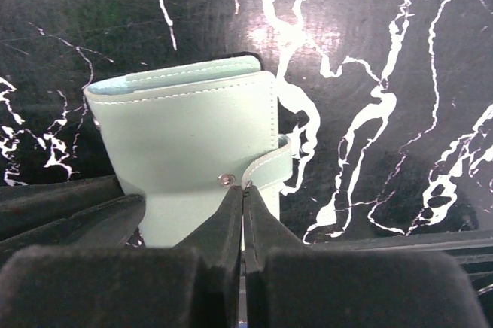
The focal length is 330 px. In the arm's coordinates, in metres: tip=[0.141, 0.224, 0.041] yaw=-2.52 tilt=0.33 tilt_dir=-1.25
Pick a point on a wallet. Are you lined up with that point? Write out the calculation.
Wallet: pixel (186, 117)
Where the gripper would land: (240, 175)
Error right in the picture: about -0.023 m
Error up in the picture: about 0.034 m
Picture right, in the arm's axes = (cos(yaw), sin(yaw)) = (cos(-2.52), sin(-2.52)) = (-0.813, -0.582)
Picture up, in the arm's axes = (-sin(yaw), cos(yaw)) = (0.582, -0.813)
Move = error right * picture right + error up * picture up = -0.023 * (-0.813, -0.582) + 0.034 * (0.582, -0.813) = (0.038, -0.014) m
Target = tip + move = (0.141, 0.224) + (0.038, -0.014) = (0.179, 0.210) m
Length of the move = sqrt(0.038^2 + (-0.014)^2) = 0.040 m
Lined up (within 0.02 m)? 0.040 >= 0.02, so no
